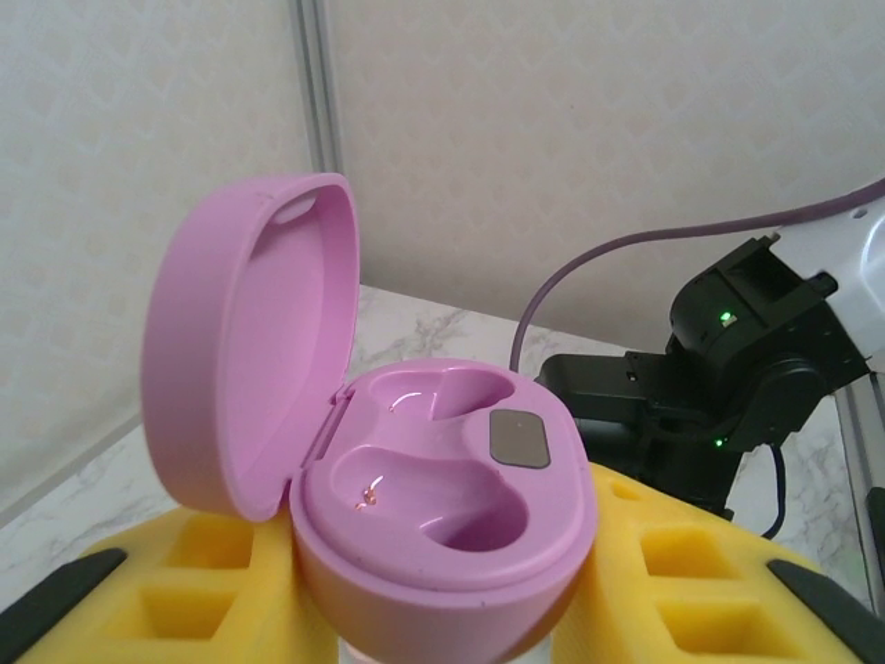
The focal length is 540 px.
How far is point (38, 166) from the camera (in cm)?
48.0
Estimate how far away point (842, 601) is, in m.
0.053
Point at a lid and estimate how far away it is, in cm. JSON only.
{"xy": [256, 291], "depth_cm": 7.6}
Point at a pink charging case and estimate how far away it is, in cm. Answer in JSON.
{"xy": [434, 480], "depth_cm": 7.1}
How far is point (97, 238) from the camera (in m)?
0.547
